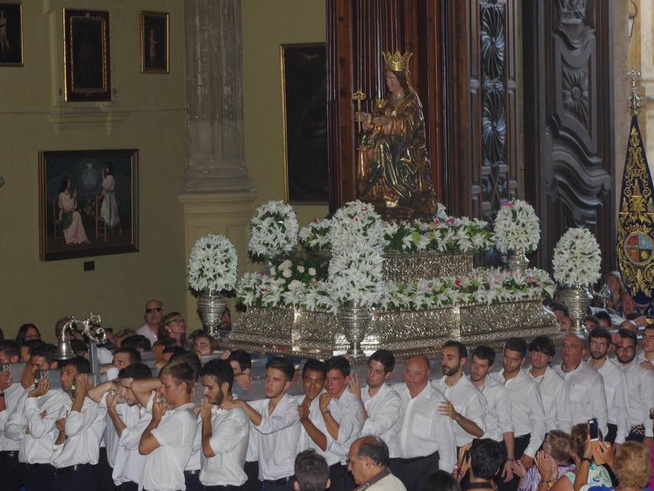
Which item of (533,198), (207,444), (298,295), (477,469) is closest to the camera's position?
(477,469)

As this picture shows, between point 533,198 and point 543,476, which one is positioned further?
point 533,198

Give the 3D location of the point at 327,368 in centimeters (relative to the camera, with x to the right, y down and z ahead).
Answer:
(0, 81, 831)

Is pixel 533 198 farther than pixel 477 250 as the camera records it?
Yes

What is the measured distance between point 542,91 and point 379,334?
5365 millimetres

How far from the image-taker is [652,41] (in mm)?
21357

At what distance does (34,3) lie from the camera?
14.4 meters

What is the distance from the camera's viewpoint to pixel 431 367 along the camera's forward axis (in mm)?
11150

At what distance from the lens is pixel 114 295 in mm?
15489

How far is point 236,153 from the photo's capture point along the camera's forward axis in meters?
16.2

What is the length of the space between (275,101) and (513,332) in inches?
222

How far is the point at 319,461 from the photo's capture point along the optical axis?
5749 millimetres

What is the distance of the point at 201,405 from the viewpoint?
806 centimetres

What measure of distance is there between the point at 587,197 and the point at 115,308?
20.0 feet

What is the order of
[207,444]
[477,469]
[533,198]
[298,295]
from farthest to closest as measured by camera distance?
[533,198], [298,295], [207,444], [477,469]

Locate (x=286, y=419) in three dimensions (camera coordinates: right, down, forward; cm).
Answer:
(-27, 114, 824)

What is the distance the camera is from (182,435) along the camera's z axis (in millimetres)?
7732

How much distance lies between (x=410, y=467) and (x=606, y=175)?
27.4 ft

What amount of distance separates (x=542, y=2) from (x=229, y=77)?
409 cm

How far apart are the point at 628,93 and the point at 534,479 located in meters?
13.7

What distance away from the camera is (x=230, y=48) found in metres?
16.1

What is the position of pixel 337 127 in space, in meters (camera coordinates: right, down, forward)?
(0.11, -1.23, 13.08)

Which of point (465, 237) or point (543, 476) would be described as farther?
point (465, 237)
